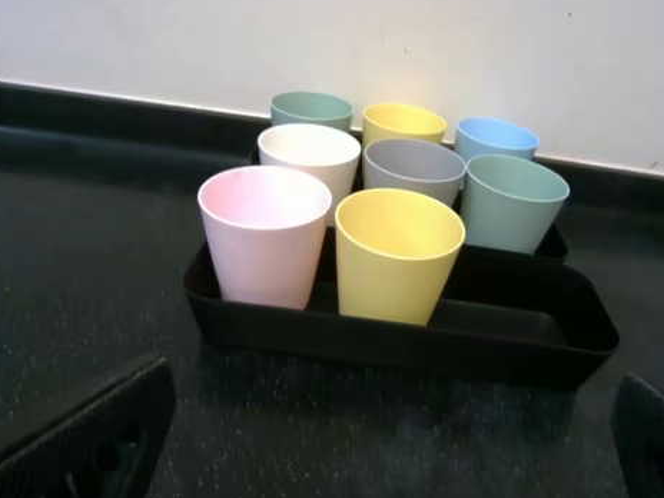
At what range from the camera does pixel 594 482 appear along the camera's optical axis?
0.24 meters

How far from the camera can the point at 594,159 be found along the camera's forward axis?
1.625 feet

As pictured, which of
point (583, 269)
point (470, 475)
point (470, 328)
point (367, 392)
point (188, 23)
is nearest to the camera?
point (470, 475)

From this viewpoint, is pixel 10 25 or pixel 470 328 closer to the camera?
pixel 470 328

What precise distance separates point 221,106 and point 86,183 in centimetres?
16.1

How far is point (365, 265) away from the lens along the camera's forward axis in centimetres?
26.4

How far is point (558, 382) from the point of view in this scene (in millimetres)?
282

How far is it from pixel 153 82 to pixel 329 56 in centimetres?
19.8

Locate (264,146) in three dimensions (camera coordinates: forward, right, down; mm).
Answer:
(367, -52, -80)

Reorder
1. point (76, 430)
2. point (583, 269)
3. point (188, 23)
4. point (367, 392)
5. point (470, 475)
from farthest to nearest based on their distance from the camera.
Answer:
point (188, 23), point (583, 269), point (367, 392), point (470, 475), point (76, 430)

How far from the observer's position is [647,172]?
19.33 inches

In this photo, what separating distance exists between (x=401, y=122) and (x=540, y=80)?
150 millimetres

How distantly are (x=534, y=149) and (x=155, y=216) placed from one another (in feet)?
1.14

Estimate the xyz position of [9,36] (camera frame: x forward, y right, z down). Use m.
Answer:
(0.517, -0.339, -0.225)

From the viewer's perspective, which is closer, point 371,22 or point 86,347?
point 86,347

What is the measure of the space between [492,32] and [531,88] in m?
0.07

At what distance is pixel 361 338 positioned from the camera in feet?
0.91

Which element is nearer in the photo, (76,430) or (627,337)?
(76,430)

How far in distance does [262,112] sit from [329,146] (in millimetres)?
173

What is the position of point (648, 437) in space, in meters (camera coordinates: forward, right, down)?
(0.079, 0.058, 0.034)

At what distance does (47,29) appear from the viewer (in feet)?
1.66

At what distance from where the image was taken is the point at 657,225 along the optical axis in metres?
0.49

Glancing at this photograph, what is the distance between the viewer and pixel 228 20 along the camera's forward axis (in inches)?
18.79
